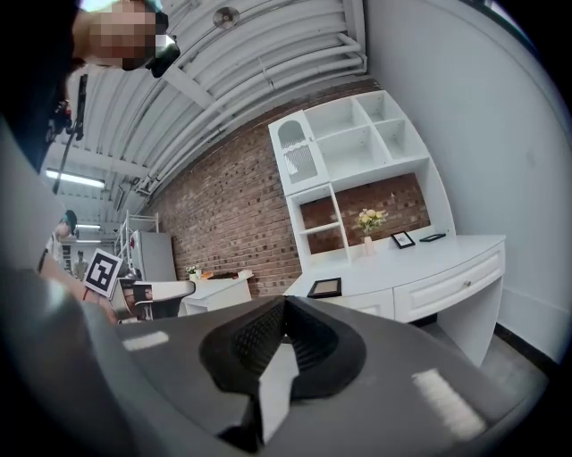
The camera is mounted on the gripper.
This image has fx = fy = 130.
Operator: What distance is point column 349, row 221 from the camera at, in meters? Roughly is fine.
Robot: It's 0.98 m away.
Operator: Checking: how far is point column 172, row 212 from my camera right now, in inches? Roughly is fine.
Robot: Roughly 72 in.
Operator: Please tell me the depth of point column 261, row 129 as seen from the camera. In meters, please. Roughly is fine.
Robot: Maybe 1.30 m.
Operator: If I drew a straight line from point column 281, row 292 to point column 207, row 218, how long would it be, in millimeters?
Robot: Roughly 1192 mm in a straight line.
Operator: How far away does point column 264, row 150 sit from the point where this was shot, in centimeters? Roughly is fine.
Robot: About 127 cm from the camera.
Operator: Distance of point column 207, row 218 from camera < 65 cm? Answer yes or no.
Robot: No
